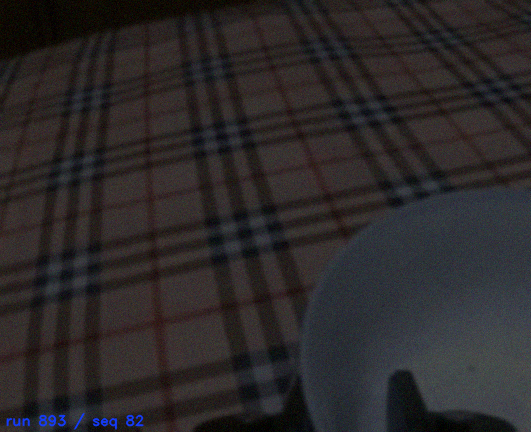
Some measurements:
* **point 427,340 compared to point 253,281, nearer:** Point 427,340.
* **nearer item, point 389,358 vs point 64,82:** Point 389,358.
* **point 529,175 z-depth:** 12.7 inches.
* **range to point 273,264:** 11.5 inches.
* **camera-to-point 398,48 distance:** 18.4 inches.
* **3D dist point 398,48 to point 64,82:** 11.0 inches.
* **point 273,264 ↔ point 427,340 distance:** 4.9 inches.
